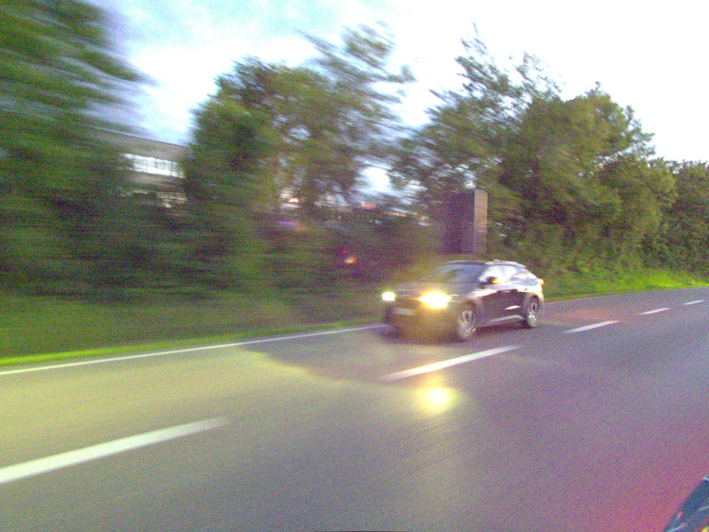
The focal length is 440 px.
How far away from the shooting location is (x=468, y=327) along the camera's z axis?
349 inches

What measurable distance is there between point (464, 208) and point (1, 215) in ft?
49.2

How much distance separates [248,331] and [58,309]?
4191 millimetres

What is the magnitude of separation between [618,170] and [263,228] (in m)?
30.7

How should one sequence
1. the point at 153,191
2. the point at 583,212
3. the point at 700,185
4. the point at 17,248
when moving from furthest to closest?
the point at 700,185 > the point at 583,212 > the point at 153,191 > the point at 17,248

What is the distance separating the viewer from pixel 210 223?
13.8m

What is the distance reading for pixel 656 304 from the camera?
1700cm

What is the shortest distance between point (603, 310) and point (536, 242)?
41.8 feet

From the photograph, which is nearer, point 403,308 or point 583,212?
point 403,308

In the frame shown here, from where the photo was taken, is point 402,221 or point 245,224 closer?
point 245,224

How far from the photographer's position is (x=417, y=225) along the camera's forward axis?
20072 mm

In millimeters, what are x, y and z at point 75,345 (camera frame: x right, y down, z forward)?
(-5423, 1476, 8695)

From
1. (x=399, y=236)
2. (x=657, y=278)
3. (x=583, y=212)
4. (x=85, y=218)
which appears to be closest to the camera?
(x=85, y=218)

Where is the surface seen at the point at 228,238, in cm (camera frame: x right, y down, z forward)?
(-393, -83, 1379)

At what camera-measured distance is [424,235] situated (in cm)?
2052

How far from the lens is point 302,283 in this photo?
14.7 metres

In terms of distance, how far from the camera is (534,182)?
2737cm

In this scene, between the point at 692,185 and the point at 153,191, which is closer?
the point at 153,191

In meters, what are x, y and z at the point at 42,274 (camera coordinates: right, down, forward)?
(-7.37, 0.19, 10.56)

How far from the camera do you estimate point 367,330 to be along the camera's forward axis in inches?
388

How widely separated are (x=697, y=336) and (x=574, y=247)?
22169mm

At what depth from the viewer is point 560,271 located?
2806 centimetres

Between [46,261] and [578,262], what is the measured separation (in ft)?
96.2
